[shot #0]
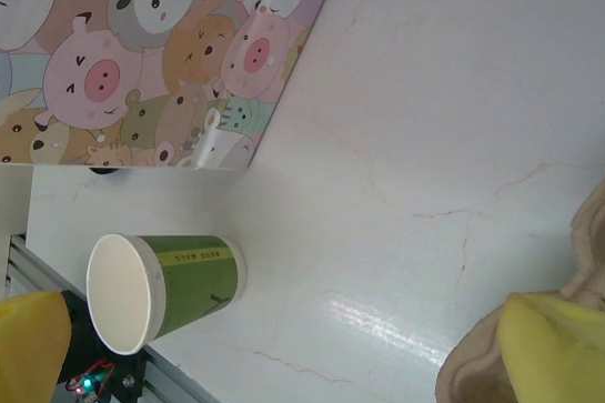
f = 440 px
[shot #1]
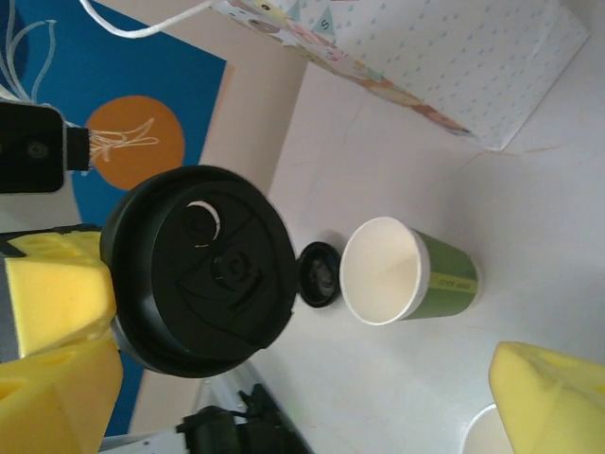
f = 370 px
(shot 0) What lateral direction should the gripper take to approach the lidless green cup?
left
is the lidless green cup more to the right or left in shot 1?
right
